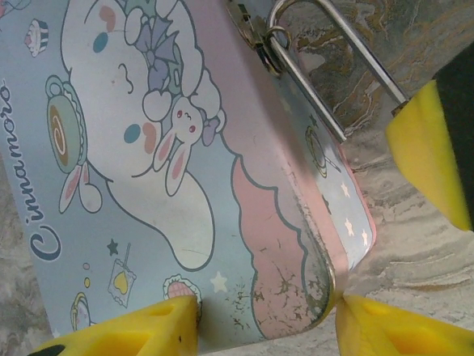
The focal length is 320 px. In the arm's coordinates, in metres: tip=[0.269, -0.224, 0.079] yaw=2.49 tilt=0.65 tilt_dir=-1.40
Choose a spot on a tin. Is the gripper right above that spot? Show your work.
Tin: pixel (162, 162)
Going straight down, the gripper lands at: (267, 314)
Gap right in the image ≈ -0.030 m
Gap up in the image ≈ 0.044 m
Image right, in the arm's axes = (cos(yaw), sin(yaw)) = (cos(2.49), sin(2.49)) = (-0.795, 0.606)
Image up, in the arm's axes = (-sin(yaw), cos(yaw)) = (-0.606, -0.795)
Move = gap right × image right + gap up × image up = -0.030 × (-0.795, 0.606) + 0.044 × (-0.606, -0.795) = (-0.003, -0.053) m
Goal = tip + move = (0.269, -0.224) + (-0.003, -0.053) = (0.266, -0.277) m
Length of the move = √((-0.003)² + (-0.053)²) = 0.053 m
Lined up (within 0.02 m)? 0.053 ≥ 0.02, so no
